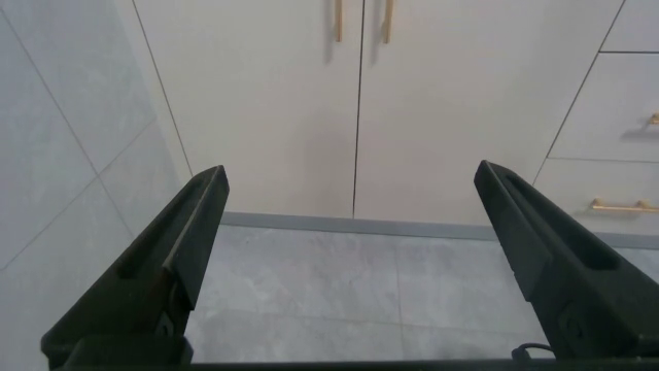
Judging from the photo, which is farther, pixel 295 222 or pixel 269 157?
pixel 295 222

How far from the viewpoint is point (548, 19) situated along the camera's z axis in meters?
0.55

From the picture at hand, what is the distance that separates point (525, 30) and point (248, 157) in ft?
2.03

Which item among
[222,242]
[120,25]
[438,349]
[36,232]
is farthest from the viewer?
[222,242]

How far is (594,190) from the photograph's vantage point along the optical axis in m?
0.79

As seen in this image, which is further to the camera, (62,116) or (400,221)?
(400,221)

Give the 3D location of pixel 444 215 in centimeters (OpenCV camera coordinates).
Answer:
(30.8, 6.5, 88.4)

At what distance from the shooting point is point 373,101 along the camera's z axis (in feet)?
2.26

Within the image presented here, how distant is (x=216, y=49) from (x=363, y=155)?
37.9 cm

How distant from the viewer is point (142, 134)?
0.71m

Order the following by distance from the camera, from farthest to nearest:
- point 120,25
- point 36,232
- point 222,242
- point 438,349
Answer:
point 222,242
point 438,349
point 120,25
point 36,232

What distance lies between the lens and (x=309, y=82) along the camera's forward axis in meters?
0.67

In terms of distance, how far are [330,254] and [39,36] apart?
2.544 feet

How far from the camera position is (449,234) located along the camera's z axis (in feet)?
3.30

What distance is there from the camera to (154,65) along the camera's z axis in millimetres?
678

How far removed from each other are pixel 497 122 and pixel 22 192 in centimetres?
82.6

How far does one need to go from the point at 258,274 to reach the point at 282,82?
1.730 feet

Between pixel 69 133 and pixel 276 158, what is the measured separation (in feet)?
1.32

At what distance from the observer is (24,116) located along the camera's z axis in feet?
1.51

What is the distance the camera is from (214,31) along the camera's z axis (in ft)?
2.04

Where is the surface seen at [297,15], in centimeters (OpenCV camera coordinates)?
(-5.4, -31.1, 59.0)

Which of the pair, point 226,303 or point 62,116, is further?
point 226,303

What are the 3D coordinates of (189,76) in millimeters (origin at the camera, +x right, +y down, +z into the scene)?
(-285, -237, 688)
